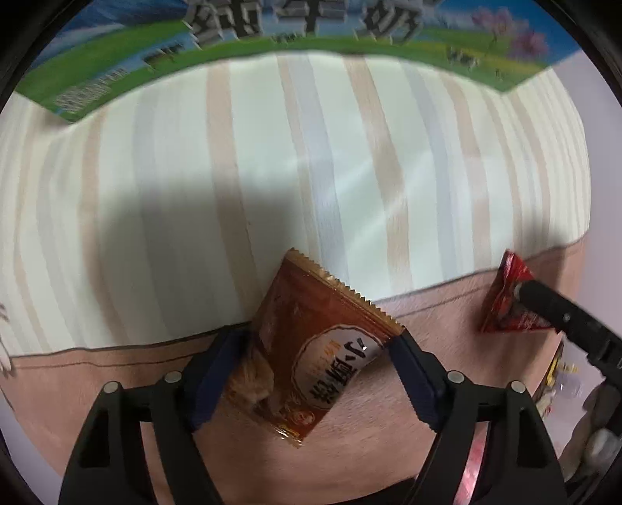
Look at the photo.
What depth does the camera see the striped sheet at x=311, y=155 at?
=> 11.6cm
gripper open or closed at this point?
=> Partly open, closed around an item
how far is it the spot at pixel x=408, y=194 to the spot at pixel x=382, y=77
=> 7.9cm
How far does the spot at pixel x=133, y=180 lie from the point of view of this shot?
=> 10.1cm
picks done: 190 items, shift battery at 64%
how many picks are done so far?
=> 190 items have been picked so far.
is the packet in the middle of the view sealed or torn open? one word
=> Sealed
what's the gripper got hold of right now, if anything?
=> It has a small brown snack packet with Chinese writing between its fingers.
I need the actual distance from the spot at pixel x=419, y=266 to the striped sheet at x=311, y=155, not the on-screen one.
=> 9.0cm
